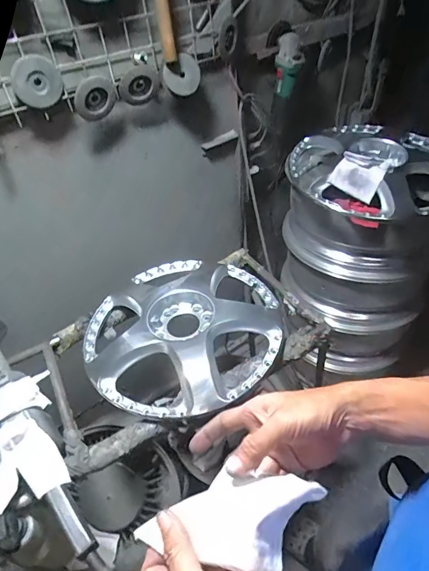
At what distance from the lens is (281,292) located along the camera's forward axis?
88.3cm

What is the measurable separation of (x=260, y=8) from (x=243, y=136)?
0.976 ft

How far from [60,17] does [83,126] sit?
0.198m

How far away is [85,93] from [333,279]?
766 millimetres

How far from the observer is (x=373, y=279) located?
997mm

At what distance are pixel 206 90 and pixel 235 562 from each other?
931 mm

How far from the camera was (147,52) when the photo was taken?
791 millimetres

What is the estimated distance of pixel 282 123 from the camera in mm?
1089

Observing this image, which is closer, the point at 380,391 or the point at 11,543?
the point at 380,391

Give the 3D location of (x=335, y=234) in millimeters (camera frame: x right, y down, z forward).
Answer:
(317, -134, 962)

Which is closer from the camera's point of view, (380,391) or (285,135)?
(380,391)

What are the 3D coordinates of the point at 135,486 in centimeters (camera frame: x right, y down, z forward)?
(-20.4, 52.1, 97.2)

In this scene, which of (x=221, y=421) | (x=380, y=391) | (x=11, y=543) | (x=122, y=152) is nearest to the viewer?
(x=380, y=391)

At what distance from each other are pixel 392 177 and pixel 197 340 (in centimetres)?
56.7

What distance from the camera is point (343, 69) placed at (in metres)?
1.161

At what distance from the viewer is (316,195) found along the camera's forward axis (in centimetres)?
86.4

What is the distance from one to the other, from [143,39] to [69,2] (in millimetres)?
150

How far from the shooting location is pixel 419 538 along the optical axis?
32.5 centimetres

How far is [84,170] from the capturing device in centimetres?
90.2

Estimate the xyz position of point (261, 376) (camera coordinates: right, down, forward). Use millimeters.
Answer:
(88, 171, 699)

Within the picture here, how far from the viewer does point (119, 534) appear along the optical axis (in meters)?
0.960

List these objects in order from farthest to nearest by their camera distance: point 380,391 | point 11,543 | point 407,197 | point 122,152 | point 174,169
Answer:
point 174,169 > point 122,152 > point 407,197 > point 11,543 > point 380,391

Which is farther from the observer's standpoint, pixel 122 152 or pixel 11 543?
pixel 122 152
